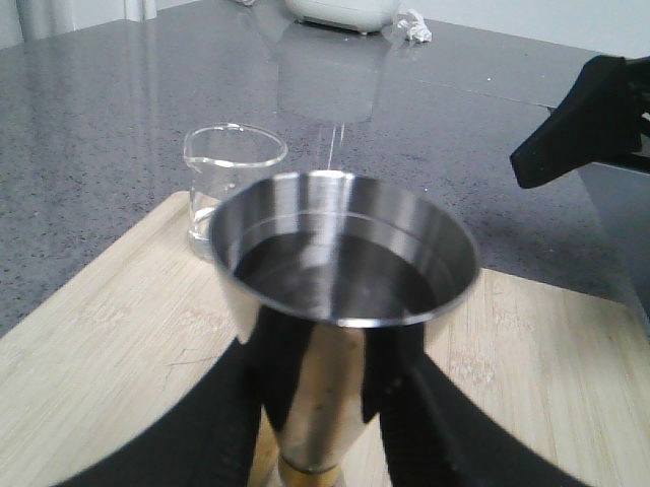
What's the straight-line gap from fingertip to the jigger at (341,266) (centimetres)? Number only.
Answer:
2.3
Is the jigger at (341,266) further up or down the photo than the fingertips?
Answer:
up
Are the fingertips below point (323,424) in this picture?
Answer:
no
